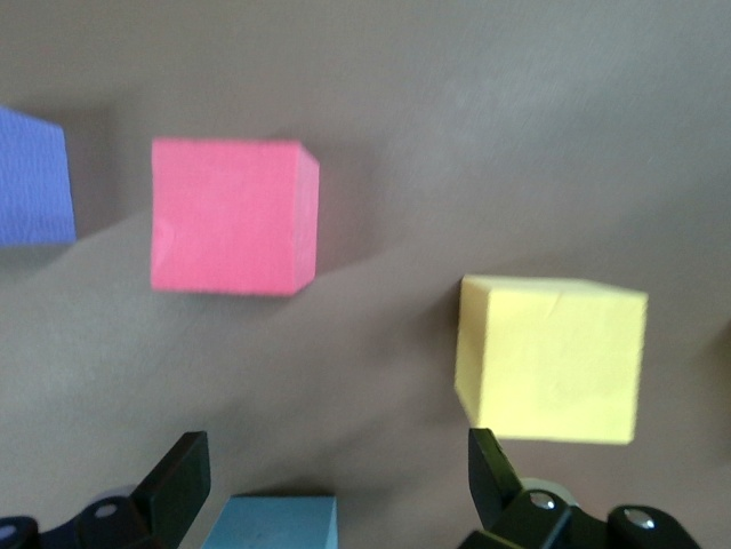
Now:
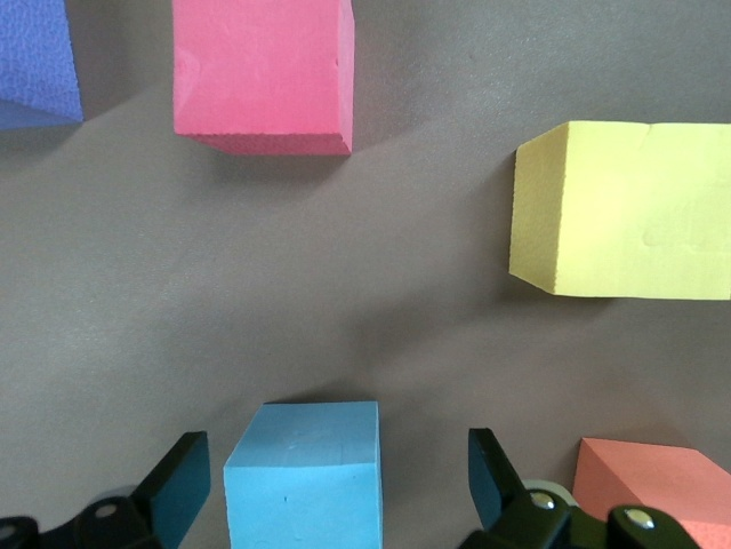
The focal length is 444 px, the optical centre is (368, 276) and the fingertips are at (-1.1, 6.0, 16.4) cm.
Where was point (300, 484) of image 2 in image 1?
out of view
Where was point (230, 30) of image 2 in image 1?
[200, 205]
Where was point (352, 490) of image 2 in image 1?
out of view
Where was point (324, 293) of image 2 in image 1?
[289, 399]
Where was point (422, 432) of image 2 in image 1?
[375, 525]
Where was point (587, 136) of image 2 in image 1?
[505, 304]
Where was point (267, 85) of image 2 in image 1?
[231, 251]
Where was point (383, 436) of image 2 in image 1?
[340, 528]
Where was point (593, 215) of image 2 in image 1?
[511, 369]
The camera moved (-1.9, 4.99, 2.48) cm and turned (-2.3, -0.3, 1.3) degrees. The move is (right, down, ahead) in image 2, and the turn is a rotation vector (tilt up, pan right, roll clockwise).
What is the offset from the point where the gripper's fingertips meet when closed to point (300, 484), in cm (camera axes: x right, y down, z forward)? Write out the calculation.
Same point in image 1: out of view, so can't triangulate
Depth by eye ≈ 17.1 cm
Right of the camera = (x − centre x) × depth ÷ focal length = (300 − 368) × 17.1 ÷ 444 = -2.6 cm
Down from the camera = (y − centre y) × depth ÷ focal length = (484 − 276) × 17.1 ÷ 444 = 8.0 cm
From the fingertips = (right, down, depth) − fingertips = (-2.6, 8.0, 17.1) − (-1.1, 6.0, 16.4) = (-1.5, 2.0, 0.7) cm
Is that point where the fingertips would close? no
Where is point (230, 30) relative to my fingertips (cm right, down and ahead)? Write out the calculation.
Same point in image 1: (200, 205)
Lens distortion: small
With the camera's turn undone = (200, 205) rotated by (2.3, 0.3, -1.3) degrees = (200, 191)
Shift in y = 191 − 30 = 161 px
Pixels from centre = 191 − 276 = -85 px
Depth = (focal length × move down − pixels from centre × move ahead) ÷ shift = (444 × 4.99 − (-85) × 2.48) ÷ 161 = (2215.56 − (-210.8)) ÷ 161 = 2426.36 ÷ 161 = 15.1 cm
Right of the camera ≈ -4.8 cm
Down from the camera ≈ -8.5 cm
From the fingertips = (right, down, depth) − fingertips = (-4.8, -8.5, 15.1) − (-1.1, 6.0, 16.4) = (-3.7, -14.5, -1.3) cm
Is that point where the fingertips would close? no
